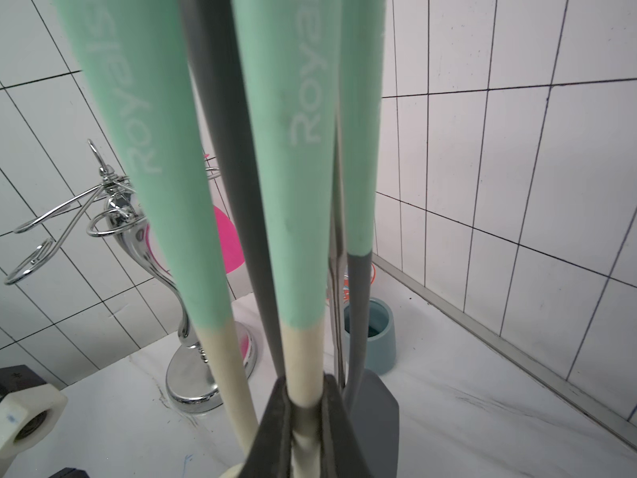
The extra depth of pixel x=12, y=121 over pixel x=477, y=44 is 61 mm.
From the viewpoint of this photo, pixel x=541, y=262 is 318 mm away.
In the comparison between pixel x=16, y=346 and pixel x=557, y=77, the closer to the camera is pixel x=557, y=77.
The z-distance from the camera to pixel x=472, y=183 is 357 mm.
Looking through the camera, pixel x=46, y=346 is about 474 mm away.
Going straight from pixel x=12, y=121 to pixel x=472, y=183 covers 641 mm.
